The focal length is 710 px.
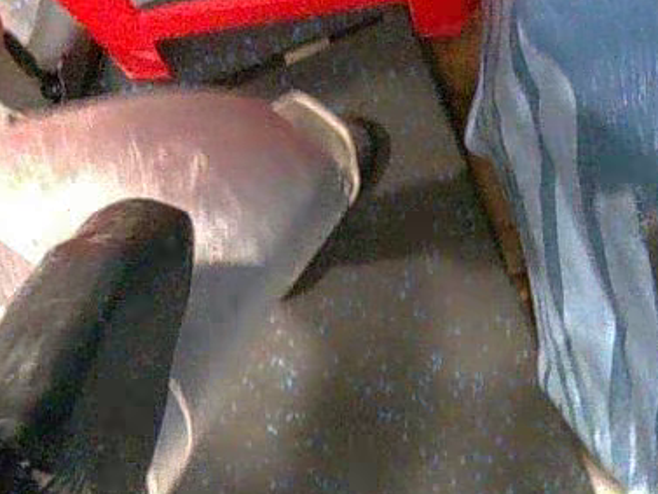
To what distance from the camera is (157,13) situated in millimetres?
549

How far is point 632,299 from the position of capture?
297 millimetres

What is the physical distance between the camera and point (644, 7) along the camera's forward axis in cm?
21.4

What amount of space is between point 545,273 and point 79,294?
36.6 cm

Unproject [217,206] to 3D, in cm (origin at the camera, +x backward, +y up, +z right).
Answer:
(-15.2, 0.9, -2.4)

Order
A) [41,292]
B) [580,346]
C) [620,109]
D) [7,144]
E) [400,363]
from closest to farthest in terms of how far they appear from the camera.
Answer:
[41,292] < [7,144] < [620,109] < [580,346] < [400,363]

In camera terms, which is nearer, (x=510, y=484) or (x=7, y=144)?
(x=7, y=144)

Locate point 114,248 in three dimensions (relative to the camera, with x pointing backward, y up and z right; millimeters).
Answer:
(-85, 0, -26)

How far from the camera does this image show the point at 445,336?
0.658m

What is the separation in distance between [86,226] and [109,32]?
525 mm

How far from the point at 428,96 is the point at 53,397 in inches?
23.79

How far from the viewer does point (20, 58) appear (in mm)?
586

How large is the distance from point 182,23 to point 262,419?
0.381 metres

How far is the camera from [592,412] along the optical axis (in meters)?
0.415

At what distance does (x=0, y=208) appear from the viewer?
0.118 m

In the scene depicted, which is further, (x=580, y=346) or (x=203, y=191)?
(x=580, y=346)

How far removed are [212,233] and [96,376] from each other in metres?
0.081

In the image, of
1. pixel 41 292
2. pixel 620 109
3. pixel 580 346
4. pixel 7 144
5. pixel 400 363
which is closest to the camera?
pixel 41 292

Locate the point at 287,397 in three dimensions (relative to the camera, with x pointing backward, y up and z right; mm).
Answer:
(-694, -147, -41)

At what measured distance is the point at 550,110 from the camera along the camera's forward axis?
1.022 feet

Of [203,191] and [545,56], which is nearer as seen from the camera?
[203,191]

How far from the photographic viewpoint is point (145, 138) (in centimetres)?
15.4
